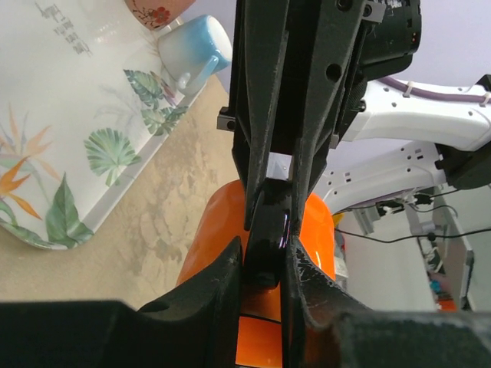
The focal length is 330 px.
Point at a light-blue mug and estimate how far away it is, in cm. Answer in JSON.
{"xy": [196, 50], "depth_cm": 49.3}
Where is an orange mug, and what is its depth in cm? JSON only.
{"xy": [155, 19], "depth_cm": 49.1}
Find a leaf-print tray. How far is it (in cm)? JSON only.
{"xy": [71, 109], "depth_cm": 34.3}
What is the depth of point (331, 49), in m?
0.158
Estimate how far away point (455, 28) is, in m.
0.657
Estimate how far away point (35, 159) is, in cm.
29.6
